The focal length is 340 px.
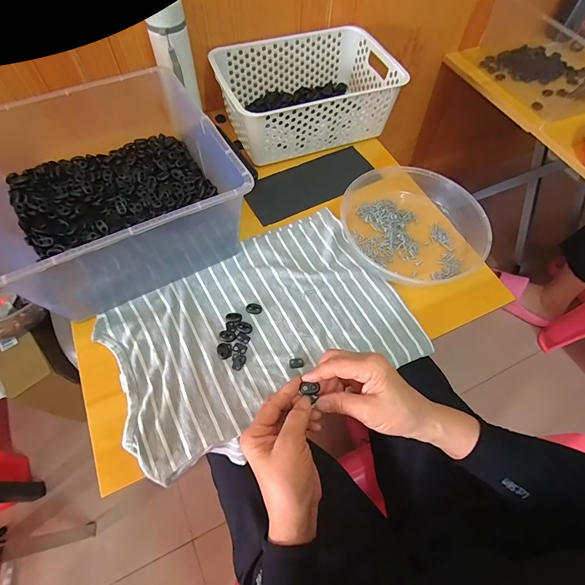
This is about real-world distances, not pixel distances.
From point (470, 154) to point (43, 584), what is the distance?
1.502 meters

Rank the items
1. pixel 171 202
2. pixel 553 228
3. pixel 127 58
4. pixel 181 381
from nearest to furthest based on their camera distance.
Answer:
1. pixel 181 381
2. pixel 171 202
3. pixel 127 58
4. pixel 553 228

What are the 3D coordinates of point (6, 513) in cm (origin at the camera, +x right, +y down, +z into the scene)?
(-66.9, 51.7, 80.4)

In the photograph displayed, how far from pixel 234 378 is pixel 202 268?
177 millimetres

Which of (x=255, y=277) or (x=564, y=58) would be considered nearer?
(x=255, y=277)

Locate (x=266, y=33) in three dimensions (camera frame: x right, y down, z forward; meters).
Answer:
(-0.048, -0.481, 0.638)

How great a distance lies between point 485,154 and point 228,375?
3.317ft

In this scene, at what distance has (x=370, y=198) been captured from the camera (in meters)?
0.592

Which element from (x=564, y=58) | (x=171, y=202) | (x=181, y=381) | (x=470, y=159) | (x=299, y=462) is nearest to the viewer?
(x=299, y=462)

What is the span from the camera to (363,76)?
2.349 feet

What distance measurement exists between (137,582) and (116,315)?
660 millimetres

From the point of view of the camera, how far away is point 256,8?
0.600 meters

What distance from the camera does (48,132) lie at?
0.544 m

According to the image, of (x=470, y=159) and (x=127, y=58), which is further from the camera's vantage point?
(x=470, y=159)

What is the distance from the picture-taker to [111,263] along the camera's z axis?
492 mm

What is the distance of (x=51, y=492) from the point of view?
0.815 metres

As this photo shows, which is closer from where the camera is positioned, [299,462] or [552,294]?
[299,462]

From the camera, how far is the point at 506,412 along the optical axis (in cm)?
103.0

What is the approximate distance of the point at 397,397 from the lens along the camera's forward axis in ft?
1.100

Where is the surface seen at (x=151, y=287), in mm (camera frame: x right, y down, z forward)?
(-202, -6, 491)

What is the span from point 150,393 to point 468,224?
0.545m

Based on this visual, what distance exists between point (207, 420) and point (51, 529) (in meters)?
0.664

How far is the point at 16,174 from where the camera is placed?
1.640ft
